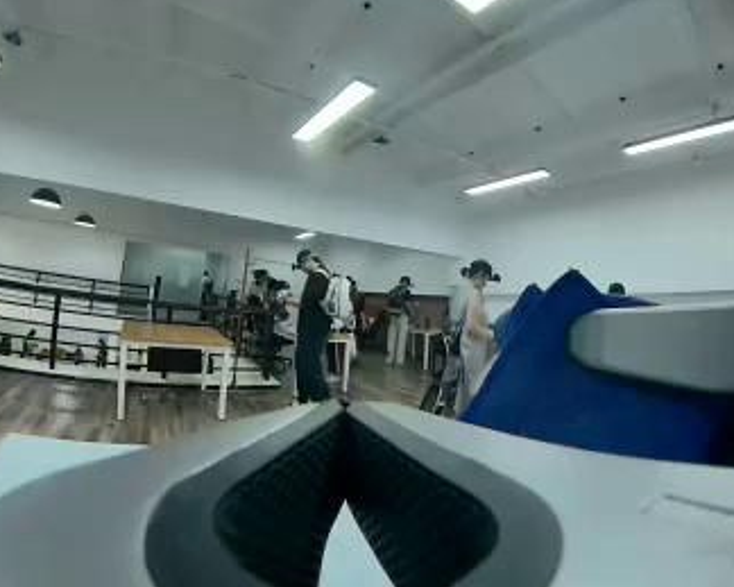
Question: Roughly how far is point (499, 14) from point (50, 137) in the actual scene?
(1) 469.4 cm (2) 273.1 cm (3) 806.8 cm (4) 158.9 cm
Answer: (1)

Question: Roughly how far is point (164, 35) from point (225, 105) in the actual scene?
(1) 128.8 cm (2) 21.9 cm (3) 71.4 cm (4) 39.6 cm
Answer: (1)

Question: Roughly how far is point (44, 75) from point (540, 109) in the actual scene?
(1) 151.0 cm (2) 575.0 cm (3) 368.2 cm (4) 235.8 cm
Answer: (2)

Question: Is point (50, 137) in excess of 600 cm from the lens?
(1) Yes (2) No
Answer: (2)

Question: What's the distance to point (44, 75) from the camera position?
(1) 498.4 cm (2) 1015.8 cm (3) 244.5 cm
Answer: (3)

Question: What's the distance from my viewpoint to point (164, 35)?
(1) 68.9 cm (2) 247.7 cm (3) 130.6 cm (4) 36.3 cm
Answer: (2)

